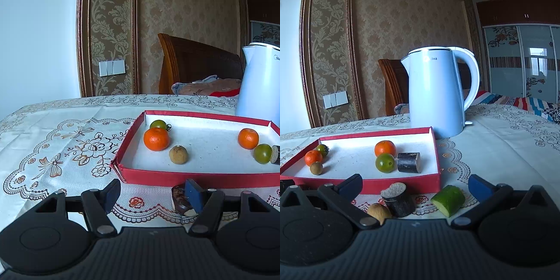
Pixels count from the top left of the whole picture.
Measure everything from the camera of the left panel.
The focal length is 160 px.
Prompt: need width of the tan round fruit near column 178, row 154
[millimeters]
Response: 27 millimeters.

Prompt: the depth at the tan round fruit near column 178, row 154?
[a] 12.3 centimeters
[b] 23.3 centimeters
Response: [b]

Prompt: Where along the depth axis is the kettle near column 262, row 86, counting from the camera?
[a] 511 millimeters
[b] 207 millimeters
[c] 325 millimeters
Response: [c]

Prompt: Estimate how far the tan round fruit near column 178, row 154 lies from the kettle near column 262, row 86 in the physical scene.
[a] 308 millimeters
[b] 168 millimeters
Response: [a]

